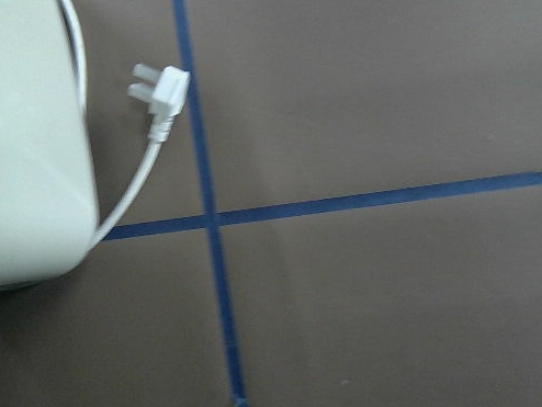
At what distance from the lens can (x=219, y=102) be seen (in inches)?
15.02

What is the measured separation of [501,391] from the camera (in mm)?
353

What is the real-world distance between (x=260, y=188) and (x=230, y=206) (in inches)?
1.02

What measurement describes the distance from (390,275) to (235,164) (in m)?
0.14

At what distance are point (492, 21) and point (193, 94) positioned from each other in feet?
0.73

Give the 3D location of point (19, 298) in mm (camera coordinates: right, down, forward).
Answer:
(-194, 74, 395)

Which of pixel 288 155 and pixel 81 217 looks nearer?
pixel 81 217

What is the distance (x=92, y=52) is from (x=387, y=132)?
23.5 cm

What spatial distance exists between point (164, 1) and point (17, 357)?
29.6 cm

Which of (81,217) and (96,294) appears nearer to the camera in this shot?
(81,217)

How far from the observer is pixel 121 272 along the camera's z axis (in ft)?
1.27

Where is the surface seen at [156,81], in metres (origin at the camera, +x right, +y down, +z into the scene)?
(-0.084, -0.089, 0.369)

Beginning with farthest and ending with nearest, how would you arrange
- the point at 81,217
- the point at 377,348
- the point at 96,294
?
the point at 96,294 → the point at 377,348 → the point at 81,217

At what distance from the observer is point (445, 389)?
35.7 centimetres

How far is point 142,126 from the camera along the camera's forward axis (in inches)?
15.26

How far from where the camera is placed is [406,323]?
1.185 ft

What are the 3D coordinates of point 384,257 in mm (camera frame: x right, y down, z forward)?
(81, 38, 364)

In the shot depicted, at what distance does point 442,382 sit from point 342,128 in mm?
190

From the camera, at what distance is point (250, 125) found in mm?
378

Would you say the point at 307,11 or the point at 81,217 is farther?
the point at 307,11

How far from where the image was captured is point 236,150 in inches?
14.92

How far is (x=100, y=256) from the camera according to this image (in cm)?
38.9

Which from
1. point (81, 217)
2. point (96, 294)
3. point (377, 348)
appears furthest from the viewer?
point (96, 294)
